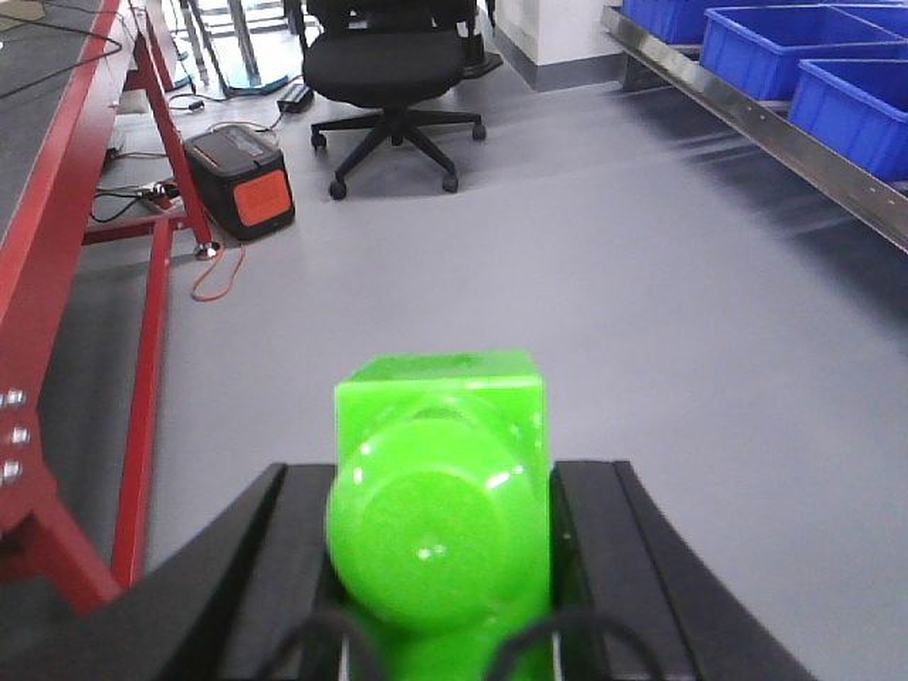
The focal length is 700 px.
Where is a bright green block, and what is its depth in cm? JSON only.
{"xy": [440, 495], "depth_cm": 8.6}
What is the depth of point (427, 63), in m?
2.114
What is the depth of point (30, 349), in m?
0.790
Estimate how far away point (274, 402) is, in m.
1.659
